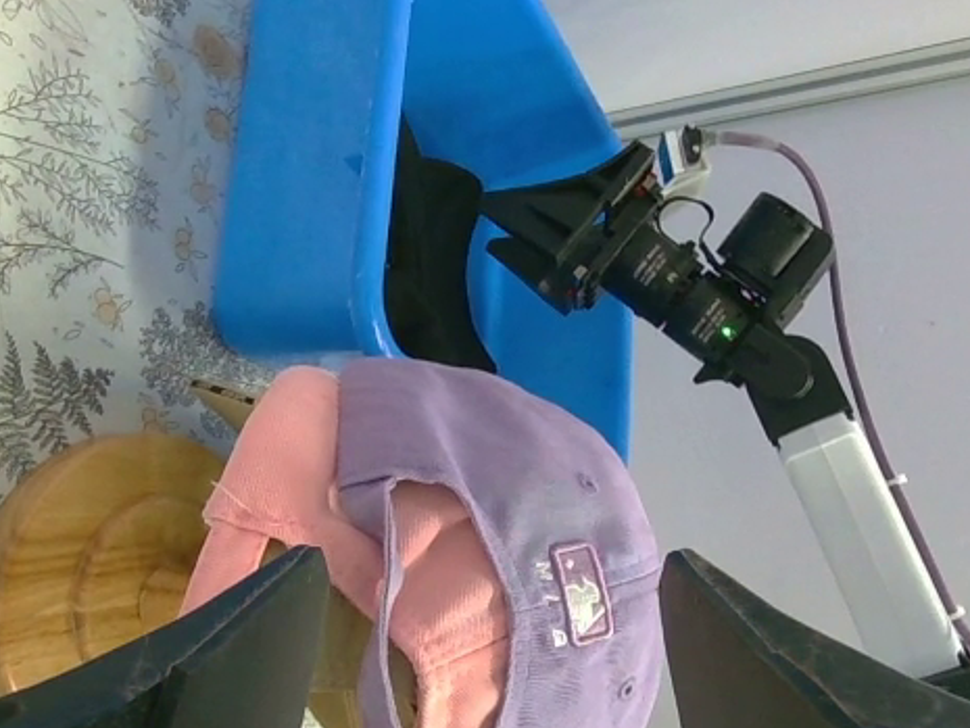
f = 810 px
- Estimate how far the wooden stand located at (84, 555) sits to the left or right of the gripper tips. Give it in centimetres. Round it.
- Left: 18cm
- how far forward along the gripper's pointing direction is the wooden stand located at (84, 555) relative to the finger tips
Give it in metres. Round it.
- 0.10m
